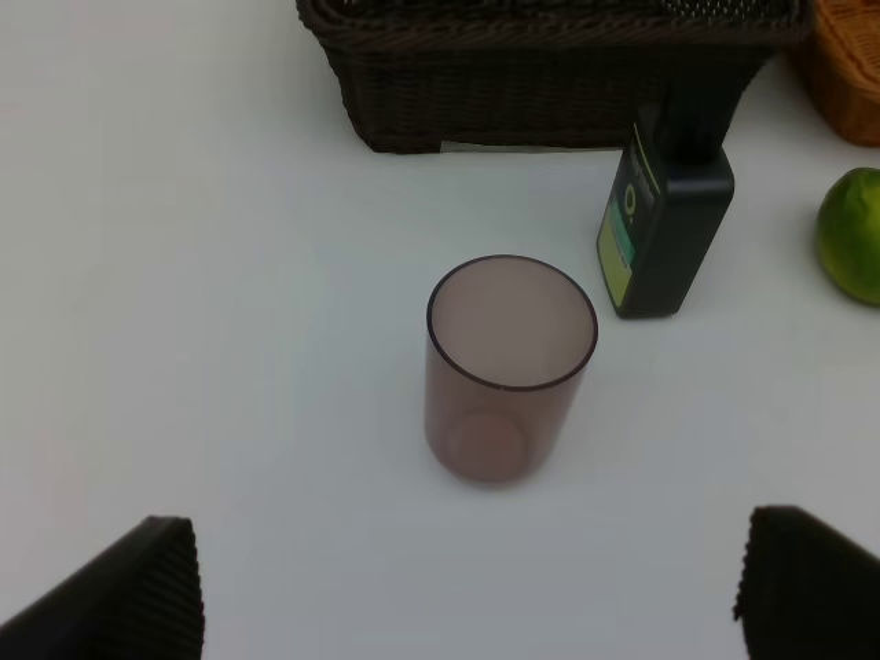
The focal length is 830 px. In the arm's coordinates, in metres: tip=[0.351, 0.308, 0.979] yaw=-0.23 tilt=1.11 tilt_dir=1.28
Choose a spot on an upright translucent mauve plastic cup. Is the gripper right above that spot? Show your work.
Upright translucent mauve plastic cup: at (505, 393)
Spot straight below the gripper: below the image
Gap right in the image ≈ 0.036 m
Gap up in the image ≈ 0.133 m
Image right, in the arm's axes = (cos(yaw), sin(yaw)) = (cos(-0.23), sin(-0.23)) = (0.974, -0.228)
Image up, in the arm's axes = (-sin(yaw), cos(yaw)) = (0.228, 0.974)
Move = gap right · image right + gap up · image up = 0.036 · (0.974, -0.228) + 0.133 · (0.228, 0.974) = (0.065, 0.121) m
New position = tip + move = (0.351, 0.308) + (0.065, 0.121) = (0.416, 0.429) m
Length of the move = √(0.065² + 0.121²) = 0.137 m
Lined up (within 0.02 m)? 0.137 ≥ 0.02, so no
